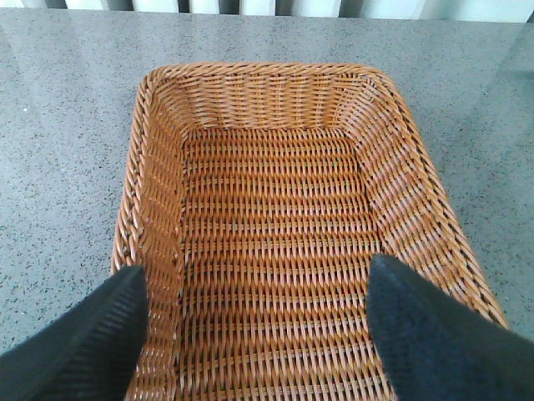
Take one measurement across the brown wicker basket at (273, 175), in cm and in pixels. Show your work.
Real size ≈ 24.3 cm
Edge pixels: (116, 231), (460, 231)
Size in pixels = 460 − 116 = 344 px
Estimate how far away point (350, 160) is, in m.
0.41
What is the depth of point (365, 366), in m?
0.29
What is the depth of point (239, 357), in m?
0.28
